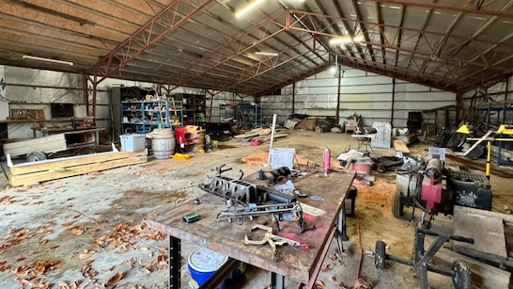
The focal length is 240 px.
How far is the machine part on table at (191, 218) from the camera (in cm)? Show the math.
Edges: (183, 221), (200, 215)
Real size ≈ 12.2 cm
Size in the image = √((200 − 183)² + (221 − 215)²) = 18 px
Depth = focal length × real size / size in the image = 240 × 12.2 / 18 = 162.7 cm
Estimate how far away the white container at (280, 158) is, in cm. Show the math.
Edges: (269, 158), (294, 158)
Real size ≈ 32.4 cm
Size in the image = 294 − 269 = 25 px
Depth = focal length × real size / size in the image = 240 × 32.4 / 25 = 311.0 cm
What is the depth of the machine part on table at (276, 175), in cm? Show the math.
Edges: (258, 178), (291, 173)
Real size ≈ 33.7 cm
Size in the image = √((291 − 258)² + (178 − 173)²) = 33 px
Depth = focal length × real size / size in the image = 240 × 33.7 / 33 = 245.1 cm
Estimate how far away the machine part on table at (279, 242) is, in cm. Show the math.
Edges: (254, 224), (306, 249)
Real size ≈ 31.5 cm
Size in the image = √((306 − 254)² + (249 − 224)²) = 58 px
Depth = focal length × real size / size in the image = 240 × 31.5 / 58 = 130.3 cm
